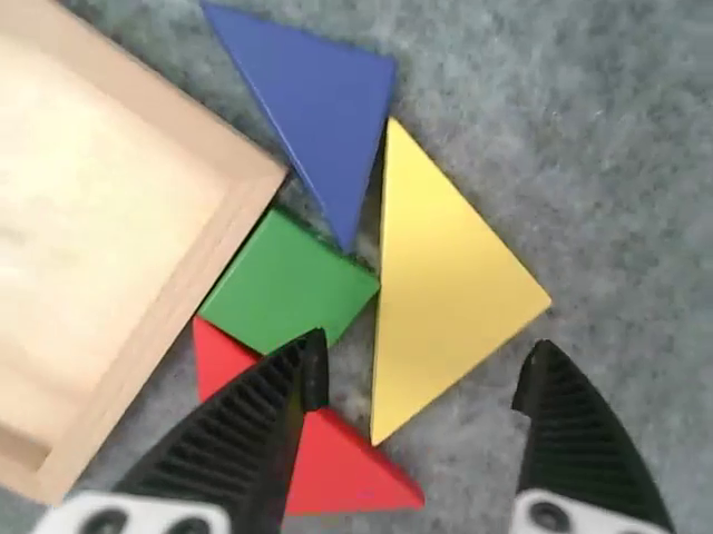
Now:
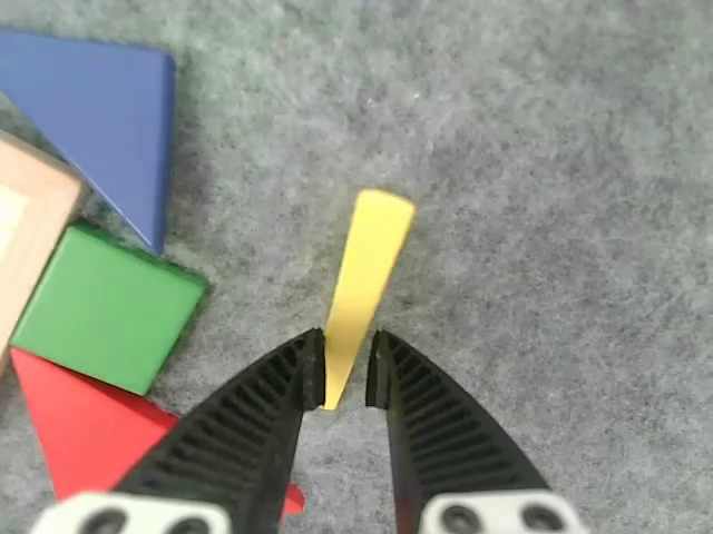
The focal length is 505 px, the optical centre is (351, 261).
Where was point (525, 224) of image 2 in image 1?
[679, 248]
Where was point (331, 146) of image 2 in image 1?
[508, 155]
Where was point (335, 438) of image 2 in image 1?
[463, 439]
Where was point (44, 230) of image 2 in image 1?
[243, 212]
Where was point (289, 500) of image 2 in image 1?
[416, 491]
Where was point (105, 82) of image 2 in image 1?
[324, 76]
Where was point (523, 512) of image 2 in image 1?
on the gripper
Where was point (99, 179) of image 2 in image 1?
[304, 169]
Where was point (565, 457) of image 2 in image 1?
[674, 478]
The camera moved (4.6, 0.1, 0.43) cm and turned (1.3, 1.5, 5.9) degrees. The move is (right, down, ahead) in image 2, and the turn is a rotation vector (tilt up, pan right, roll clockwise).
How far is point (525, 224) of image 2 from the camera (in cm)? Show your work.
In image 1: (679, 248)
Lens distortion: small
With the camera's turn undone = (679, 248) rotated by (-1.3, -1.5, -5.9) degrees = (658, 227)
Parallax in x = 658 - 525 = 133 px
Pixels from centre = 658 - 351 = 307 px
Depth = (focal length * move right - pixels from centre * move ahead) / parallax = (505 * 4.6 - 307 * 0.43) / 133 = (2323 - 132.01) / 133 = 2190.99 / 133 = 16.5 cm
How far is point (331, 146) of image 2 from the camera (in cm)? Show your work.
In image 1: (508, 155)
Lens distortion: small
With the camera's turn undone = (508, 155) rotated by (-1.3, -1.5, -5.9) degrees = (482, 153)
Parallax in x = 482 - 331 = 151 px
Pixels from centre = 482 - 351 = 131 px
Depth = (focal length * move right - pixels from centre * move ahead) / parallax = (505 * 4.6 - 131 * 0.43) / 151 = (2323 - 56.33) / 151 = 2266.67 / 151 = 15.0 cm
